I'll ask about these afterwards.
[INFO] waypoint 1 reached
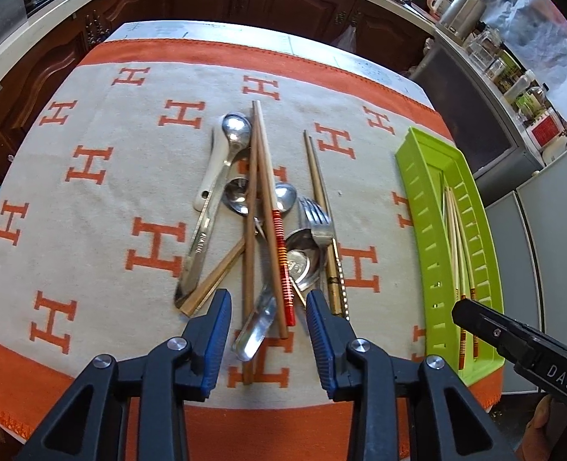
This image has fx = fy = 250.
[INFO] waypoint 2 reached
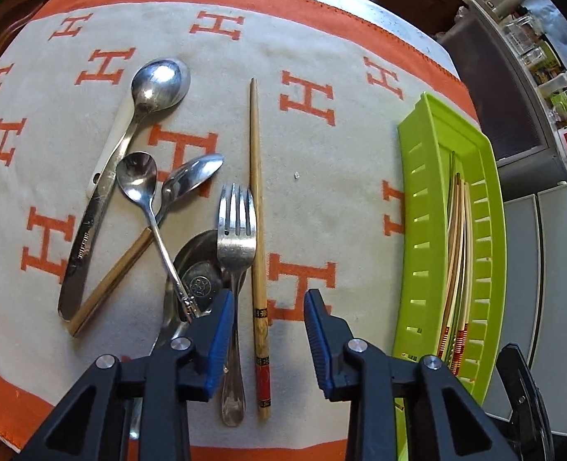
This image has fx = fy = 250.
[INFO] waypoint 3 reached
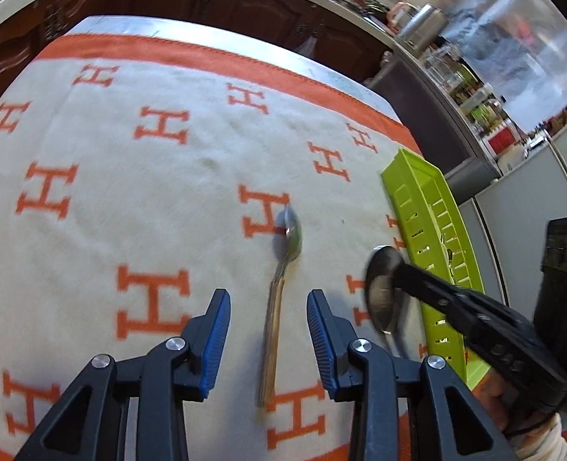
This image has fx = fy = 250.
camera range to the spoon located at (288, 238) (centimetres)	19.5
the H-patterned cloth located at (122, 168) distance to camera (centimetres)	15.5
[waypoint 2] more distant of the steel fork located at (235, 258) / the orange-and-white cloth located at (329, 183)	orange-and-white cloth
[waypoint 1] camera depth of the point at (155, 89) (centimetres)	24.2
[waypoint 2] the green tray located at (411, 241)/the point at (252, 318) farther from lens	green tray located at (411, 241)
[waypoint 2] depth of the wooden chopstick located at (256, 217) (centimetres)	15.2
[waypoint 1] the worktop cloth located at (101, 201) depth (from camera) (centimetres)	17.8
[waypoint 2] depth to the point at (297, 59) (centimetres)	18.9
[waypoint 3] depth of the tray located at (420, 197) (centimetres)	25.7
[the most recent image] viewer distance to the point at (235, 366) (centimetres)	13.8
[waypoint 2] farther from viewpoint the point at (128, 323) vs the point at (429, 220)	point at (429, 220)
